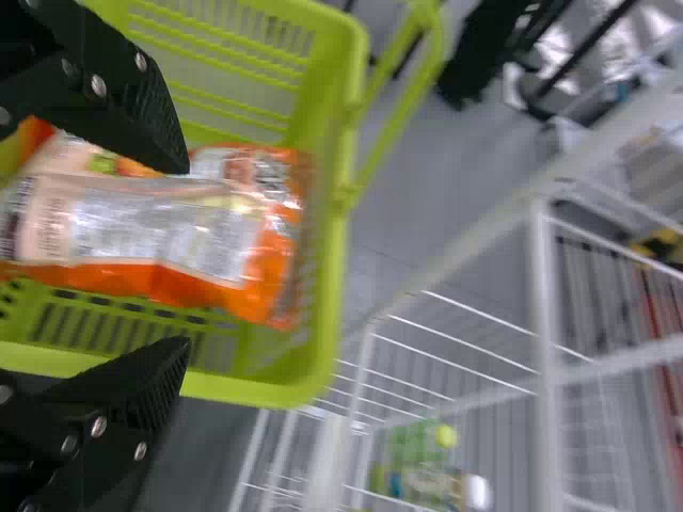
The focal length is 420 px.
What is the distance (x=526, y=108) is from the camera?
7.133ft

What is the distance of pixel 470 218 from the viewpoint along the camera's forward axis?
5.429 feet

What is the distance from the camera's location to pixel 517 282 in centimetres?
159.5

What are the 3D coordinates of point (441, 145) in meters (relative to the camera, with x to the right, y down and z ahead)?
(0.404, -0.461, 1.788)

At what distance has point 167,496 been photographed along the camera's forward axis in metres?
0.913

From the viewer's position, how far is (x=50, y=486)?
0.310ft

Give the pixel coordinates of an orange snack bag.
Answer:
[181,240]

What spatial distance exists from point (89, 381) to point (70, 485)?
0.098 feet

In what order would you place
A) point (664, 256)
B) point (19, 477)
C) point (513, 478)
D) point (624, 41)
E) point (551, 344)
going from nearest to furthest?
point (19, 477) < point (551, 344) < point (513, 478) < point (664, 256) < point (624, 41)

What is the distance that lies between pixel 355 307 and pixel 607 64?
9.142 feet

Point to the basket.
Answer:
[347, 139]

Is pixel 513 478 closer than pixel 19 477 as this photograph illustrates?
No

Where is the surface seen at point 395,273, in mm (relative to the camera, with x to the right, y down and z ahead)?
(163, 67, 1401)

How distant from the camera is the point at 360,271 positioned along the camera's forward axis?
1.354 metres

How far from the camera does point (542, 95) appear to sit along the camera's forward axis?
2.191m

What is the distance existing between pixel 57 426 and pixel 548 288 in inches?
9.08

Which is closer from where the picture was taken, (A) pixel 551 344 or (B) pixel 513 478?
(A) pixel 551 344

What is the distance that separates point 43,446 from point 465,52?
198.5 cm

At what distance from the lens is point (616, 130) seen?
22.6 centimetres
